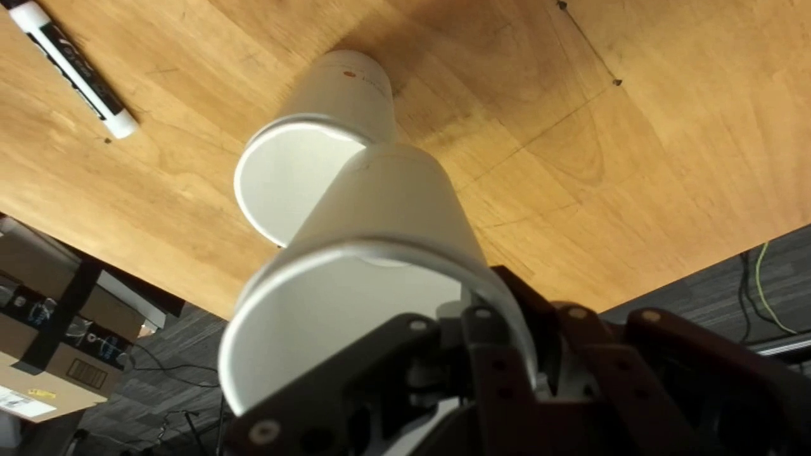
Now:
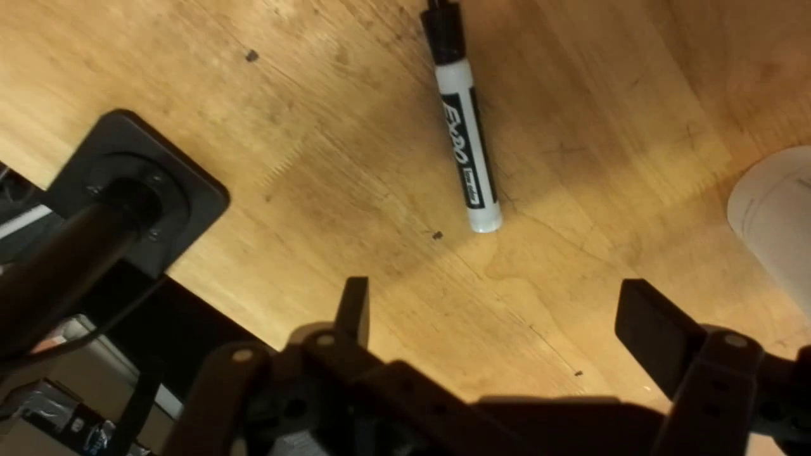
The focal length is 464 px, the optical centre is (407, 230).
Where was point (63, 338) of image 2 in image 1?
[1, 233]
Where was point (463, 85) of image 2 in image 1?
[33, 25]
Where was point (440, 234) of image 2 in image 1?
[108, 140]
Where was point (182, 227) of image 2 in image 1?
out of view
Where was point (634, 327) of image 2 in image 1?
on the gripper
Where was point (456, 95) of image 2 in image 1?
[30, 33]
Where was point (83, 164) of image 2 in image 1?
out of view
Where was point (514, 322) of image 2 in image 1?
[206, 206]
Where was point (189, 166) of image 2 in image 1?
out of view
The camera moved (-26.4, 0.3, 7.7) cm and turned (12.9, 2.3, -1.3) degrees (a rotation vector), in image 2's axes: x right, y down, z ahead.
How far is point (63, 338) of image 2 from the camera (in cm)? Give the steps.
Same point in image 1: (1, 233)
Lens distortion: small
Corrected for the turn = (1, 233) rotated by (-12.9, -2.3, 1.3) degrees = (-45, 331)
Shift in x = -45 - 63 = -108 px
Pixels from centre = -45 - 407 = -452 px
Depth = (focal length · move right - pixels from centre · move ahead) / shift = (464 · (-26.4) - (-452) · 7.7) / (-108) = (-12249.6 - (-3480.4)) / (-108) = -8769.2 / (-108) = 81.2 cm
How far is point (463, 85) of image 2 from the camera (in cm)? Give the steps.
Same point in image 1: (33, 25)
Lens distortion: small
Corrected for the turn = (33, 25) rotated by (-12.9, -2.3, 1.3) degrees = (33, 128)
Shift in x = 33 - 463 = -430 px
Pixels from centre = 33 - 407 = -374 px
Depth = (focal length · move right - pixels from centre · move ahead) / shift = (464 · (-26.4) - (-374) · 7.7) / (-430) = (-12249.6 - (-2879.8)) / (-430) = -9369.8 / (-430) = 21.8 cm
